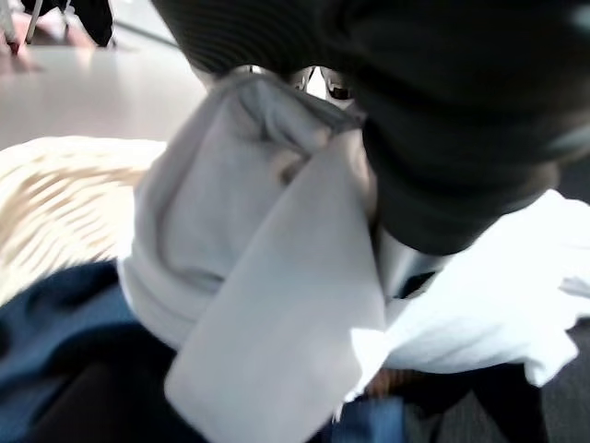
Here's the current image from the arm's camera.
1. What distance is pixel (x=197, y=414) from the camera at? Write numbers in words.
eighty-five millimetres
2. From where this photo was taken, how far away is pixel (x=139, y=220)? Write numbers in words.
eighty-seven millimetres
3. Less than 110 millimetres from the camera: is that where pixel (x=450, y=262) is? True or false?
true
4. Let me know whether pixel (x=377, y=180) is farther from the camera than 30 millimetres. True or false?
true
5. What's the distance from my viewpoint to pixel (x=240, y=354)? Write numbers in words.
eighty-three millimetres
